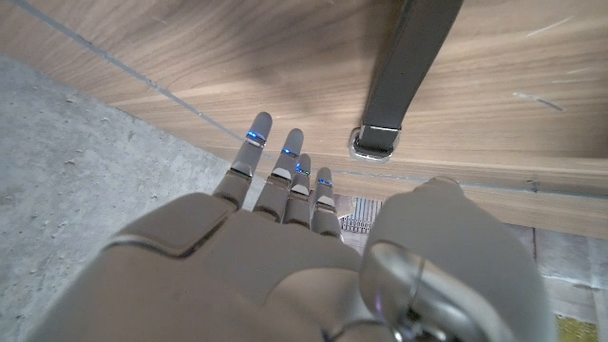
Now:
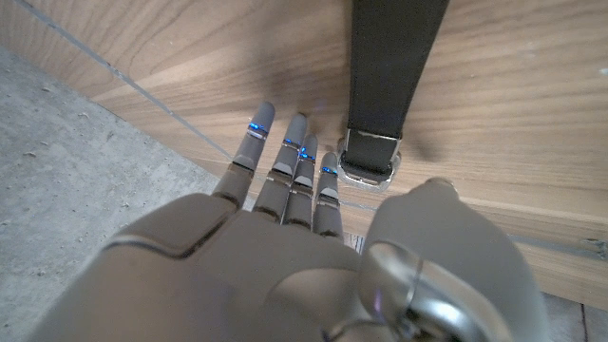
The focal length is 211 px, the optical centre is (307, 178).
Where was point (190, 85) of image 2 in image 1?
[229, 95]
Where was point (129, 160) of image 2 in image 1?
[150, 155]
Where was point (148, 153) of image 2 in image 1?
[165, 147]
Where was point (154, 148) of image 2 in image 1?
[169, 142]
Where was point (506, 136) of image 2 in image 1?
[469, 124]
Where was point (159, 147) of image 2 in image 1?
[173, 140]
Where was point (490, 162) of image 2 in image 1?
[460, 139]
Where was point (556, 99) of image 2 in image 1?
[493, 106]
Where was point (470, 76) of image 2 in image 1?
[445, 94]
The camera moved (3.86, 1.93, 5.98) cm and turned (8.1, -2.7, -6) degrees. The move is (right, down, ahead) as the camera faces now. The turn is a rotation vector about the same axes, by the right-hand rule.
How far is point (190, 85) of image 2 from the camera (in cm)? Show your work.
Match in image 1: (229, 95)
Lens distortion: small, but non-square pixels can throw off triangulation
Depth ≈ 19.6 cm
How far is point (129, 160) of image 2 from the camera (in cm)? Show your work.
Match in image 1: (150, 155)
Lens distortion: small
Corrected for the turn = (150, 155) rotated by (-8.1, 2.7, 6) degrees = (168, 170)
Disparity in x = 168 − 129 = 39 px
Pixels from centre = 168 − 307 = -139 px
Depth = (focal length × move right − pixels from centre × move ahead) ÷ disparity = (211 × 3.86 − (-139) × 5.98) ÷ 39 = (814.46 − (-831.22)) ÷ 39 = 1645.68 ÷ 39 = 42.2 cm
